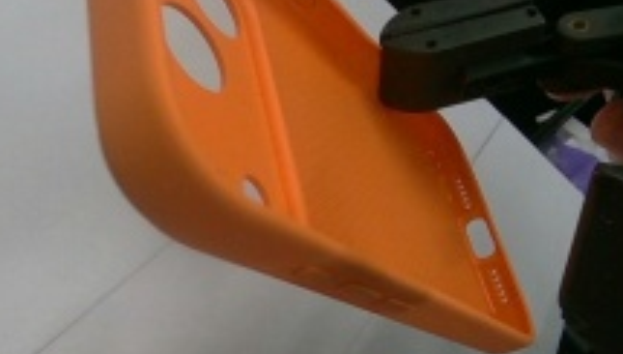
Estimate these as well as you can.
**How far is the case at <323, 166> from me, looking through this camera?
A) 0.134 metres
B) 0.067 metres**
A) 0.134 metres

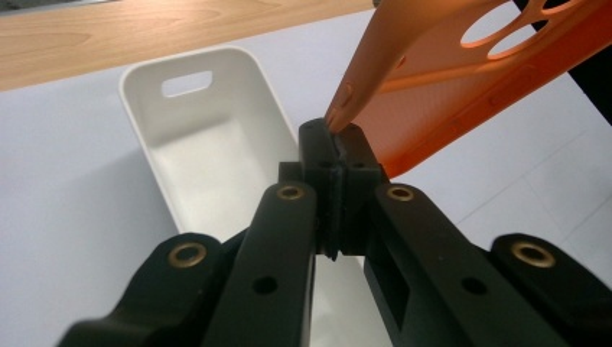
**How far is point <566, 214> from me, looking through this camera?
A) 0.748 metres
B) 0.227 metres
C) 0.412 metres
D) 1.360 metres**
C) 0.412 metres

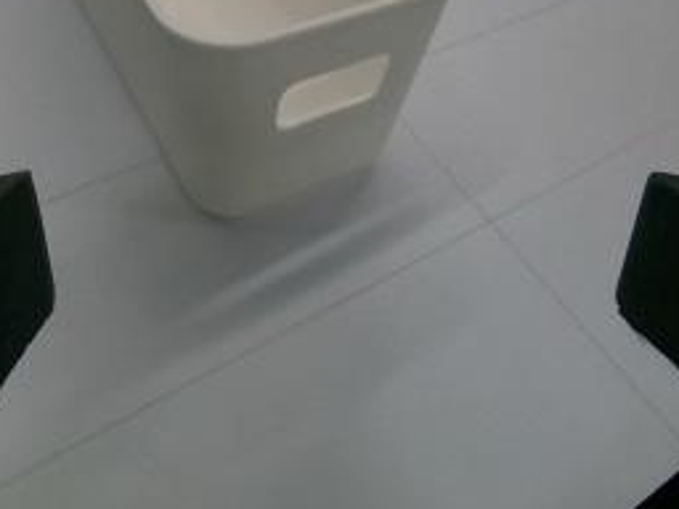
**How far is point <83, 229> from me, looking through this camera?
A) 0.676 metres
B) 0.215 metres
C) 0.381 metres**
B) 0.215 metres

